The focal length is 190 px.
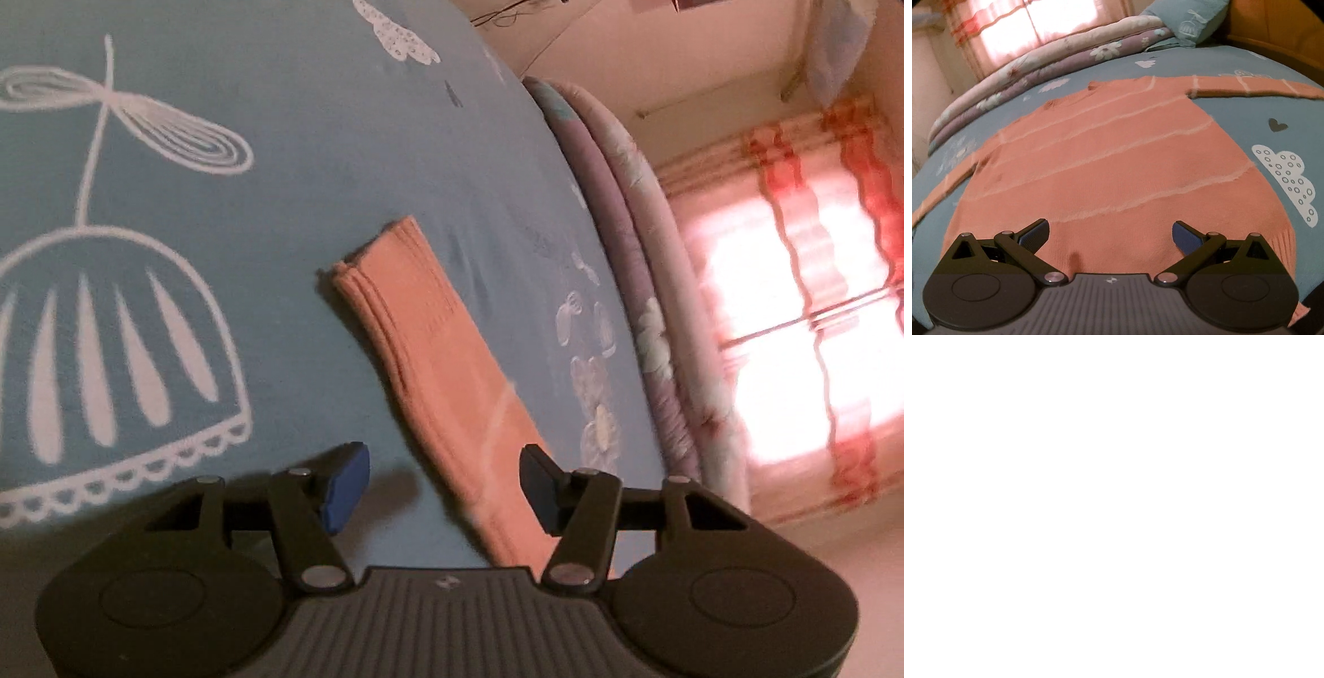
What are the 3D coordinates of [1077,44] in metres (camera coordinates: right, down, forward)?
(-0.174, -0.675, 0.795)

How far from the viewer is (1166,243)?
15.1 cm

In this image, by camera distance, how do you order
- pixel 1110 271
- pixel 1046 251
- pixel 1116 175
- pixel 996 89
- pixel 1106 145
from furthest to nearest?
pixel 996 89
pixel 1106 145
pixel 1116 175
pixel 1046 251
pixel 1110 271

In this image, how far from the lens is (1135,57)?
0.737 m

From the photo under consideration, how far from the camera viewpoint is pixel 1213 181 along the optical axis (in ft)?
0.584

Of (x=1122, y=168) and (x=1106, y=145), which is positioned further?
(x=1106, y=145)

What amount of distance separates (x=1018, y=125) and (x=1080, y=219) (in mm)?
407

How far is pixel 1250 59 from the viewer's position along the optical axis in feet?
1.524

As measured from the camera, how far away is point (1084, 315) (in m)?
0.041

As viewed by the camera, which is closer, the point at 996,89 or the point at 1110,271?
the point at 1110,271

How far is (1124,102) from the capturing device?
35.9 cm

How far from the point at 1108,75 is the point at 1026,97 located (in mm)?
406

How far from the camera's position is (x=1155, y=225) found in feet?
0.544

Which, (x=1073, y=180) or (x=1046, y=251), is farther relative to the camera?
(x=1073, y=180)

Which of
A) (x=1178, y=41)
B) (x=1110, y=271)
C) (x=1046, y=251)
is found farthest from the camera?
(x=1178, y=41)

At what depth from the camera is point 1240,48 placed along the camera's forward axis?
23.02 inches

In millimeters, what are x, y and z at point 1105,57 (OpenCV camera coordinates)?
(-30, -603, 828)

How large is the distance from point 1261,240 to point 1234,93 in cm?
34.2

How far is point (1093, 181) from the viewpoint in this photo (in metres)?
0.228

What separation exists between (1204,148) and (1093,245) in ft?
0.547

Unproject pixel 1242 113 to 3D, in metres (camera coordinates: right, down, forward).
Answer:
(0.221, -0.108, 0.254)

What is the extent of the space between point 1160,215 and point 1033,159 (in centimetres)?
23.8

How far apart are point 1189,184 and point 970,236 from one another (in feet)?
0.616
